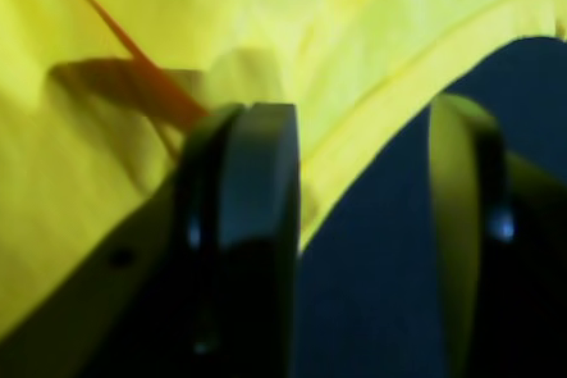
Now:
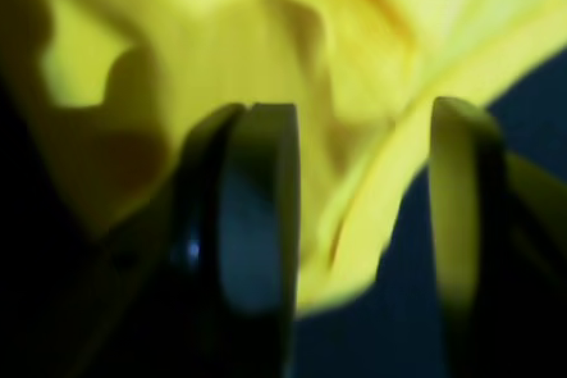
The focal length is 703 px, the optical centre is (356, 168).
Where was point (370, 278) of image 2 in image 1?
out of view
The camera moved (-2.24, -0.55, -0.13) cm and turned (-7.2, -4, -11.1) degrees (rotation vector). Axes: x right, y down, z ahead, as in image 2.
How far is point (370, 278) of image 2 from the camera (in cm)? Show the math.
Same point in image 1: out of view, so can't triangulate
Depth by eye ≈ 20.8 cm
